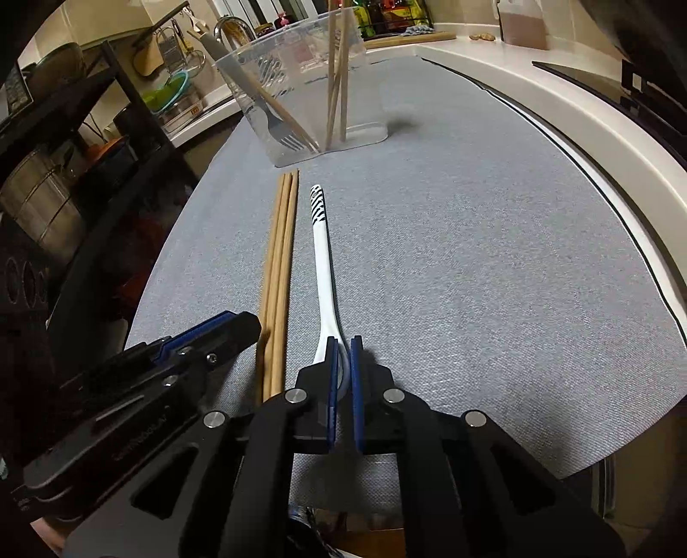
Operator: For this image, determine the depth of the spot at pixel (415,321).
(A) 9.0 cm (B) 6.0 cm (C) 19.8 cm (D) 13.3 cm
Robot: D
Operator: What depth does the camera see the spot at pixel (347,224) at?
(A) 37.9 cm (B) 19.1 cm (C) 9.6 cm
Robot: B
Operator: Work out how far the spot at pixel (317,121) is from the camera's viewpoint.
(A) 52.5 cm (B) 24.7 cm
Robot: B
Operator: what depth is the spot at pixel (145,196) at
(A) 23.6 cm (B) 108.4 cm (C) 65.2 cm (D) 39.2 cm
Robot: C
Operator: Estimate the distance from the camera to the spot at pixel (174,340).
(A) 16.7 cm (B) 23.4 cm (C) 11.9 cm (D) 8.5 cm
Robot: C
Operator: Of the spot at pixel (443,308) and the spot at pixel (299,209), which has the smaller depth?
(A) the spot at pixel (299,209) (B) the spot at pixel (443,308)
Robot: B
